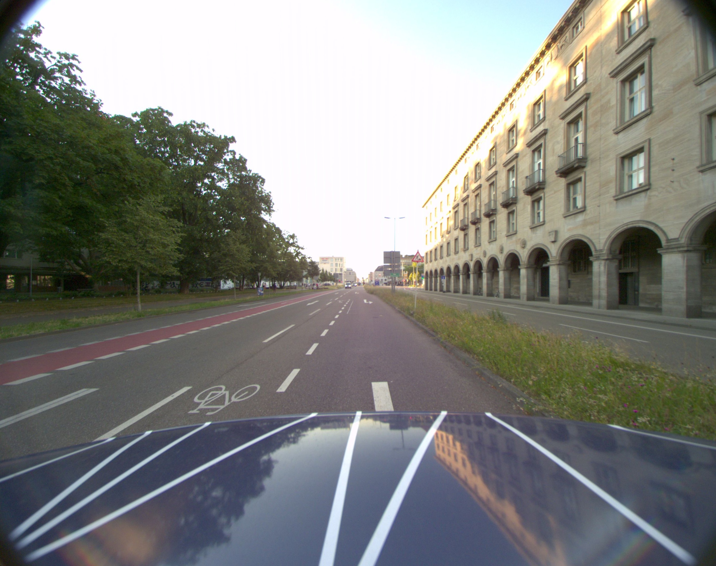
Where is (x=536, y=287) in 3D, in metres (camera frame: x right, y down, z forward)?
(15.75, 0.13, 22.43)

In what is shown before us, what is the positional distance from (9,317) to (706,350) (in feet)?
88.1

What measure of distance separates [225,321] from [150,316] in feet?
16.2

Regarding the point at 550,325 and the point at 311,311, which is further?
the point at 311,311

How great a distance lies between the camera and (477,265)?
32975 mm

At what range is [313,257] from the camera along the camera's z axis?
65333 millimetres

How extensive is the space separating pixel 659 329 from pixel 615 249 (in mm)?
6946

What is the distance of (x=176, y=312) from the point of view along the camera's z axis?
49.4 feet

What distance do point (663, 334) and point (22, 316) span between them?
2753 cm

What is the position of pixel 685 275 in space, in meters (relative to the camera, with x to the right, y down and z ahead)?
(14.82, -0.46, 11.43)

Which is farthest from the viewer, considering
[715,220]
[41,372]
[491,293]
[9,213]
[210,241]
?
[491,293]

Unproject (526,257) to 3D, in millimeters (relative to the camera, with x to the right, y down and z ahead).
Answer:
(14923, -2479, 22510)

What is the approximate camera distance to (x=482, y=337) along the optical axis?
20.7ft

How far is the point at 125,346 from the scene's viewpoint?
7.28m

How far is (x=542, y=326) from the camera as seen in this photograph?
10.2m

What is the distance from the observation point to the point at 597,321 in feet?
39.6

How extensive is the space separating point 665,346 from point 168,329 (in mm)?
16582

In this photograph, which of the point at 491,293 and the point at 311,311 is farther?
the point at 491,293

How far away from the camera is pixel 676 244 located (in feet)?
38.3

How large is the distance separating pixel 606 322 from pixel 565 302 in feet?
24.9

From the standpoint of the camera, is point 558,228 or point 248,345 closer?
point 248,345

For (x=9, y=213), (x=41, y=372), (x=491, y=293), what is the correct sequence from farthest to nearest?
1. (x=491, y=293)
2. (x=9, y=213)
3. (x=41, y=372)

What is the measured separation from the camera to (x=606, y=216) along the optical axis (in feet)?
49.4
